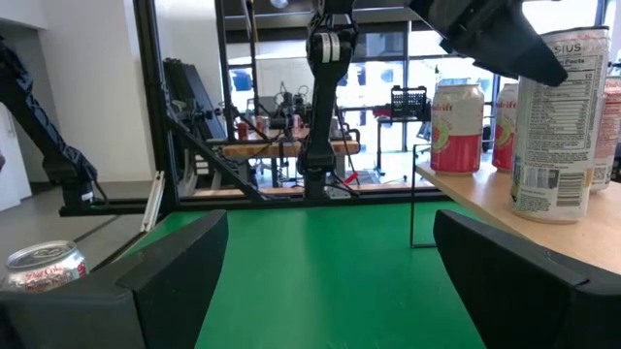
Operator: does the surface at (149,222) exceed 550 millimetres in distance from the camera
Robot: Yes.
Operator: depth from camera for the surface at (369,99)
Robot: Around 4173 millimetres.
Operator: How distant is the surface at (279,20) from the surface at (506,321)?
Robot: Around 4559 millimetres.
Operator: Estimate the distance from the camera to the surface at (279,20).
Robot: Around 4127 millimetres.
